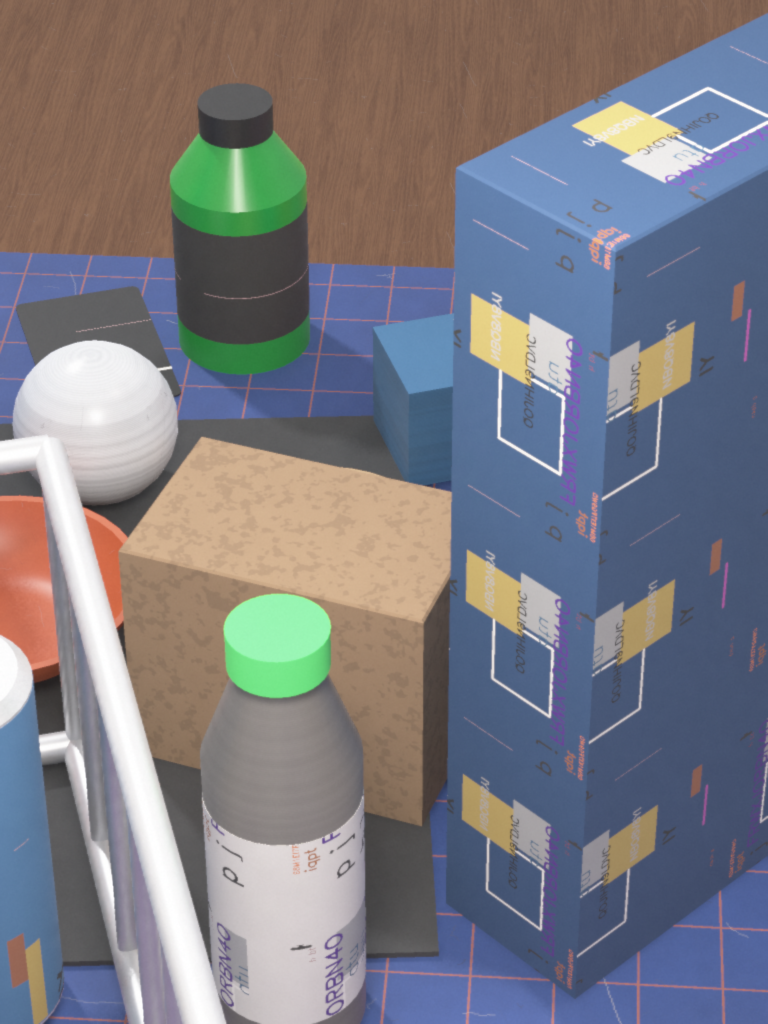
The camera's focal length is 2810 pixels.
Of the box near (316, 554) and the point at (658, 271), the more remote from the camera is the box near (316, 554).
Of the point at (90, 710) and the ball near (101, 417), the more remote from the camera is the ball near (101, 417).
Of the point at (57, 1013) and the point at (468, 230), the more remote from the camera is the point at (57, 1013).
